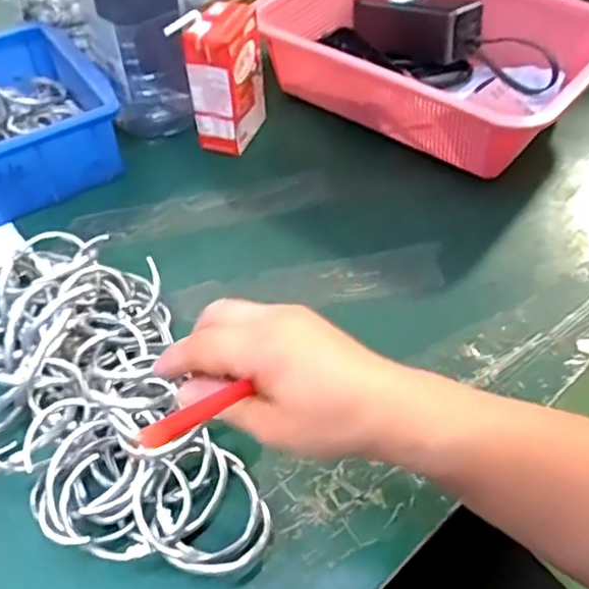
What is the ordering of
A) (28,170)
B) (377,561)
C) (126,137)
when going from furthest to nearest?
(126,137) > (28,170) > (377,561)

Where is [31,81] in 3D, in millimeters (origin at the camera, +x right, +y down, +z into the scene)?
(-251, -203, 592)

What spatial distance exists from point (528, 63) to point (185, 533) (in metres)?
0.522

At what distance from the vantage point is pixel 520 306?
0.444m

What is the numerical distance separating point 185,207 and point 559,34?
0.364 metres

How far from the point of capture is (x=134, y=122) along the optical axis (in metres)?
0.589

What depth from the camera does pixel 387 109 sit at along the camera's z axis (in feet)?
1.752

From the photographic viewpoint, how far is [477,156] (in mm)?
506

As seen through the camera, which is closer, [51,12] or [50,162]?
[50,162]

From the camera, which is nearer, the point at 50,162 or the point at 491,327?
the point at 491,327

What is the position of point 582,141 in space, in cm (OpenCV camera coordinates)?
(27.3, -14.5, 58.2)

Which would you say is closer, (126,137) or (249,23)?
(249,23)

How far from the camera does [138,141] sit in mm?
574

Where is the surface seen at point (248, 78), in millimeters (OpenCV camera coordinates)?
(-40, -187, 538)

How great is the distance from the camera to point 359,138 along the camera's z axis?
56.1 centimetres

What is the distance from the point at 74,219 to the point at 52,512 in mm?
275

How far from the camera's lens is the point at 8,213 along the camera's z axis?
504 millimetres

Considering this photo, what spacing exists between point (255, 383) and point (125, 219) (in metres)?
0.283

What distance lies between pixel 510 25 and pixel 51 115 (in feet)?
1.424

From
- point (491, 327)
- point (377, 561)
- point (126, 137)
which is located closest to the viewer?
point (377, 561)

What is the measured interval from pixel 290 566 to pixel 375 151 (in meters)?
0.366

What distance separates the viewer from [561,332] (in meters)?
0.431

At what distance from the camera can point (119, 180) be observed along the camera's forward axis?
0.562 m
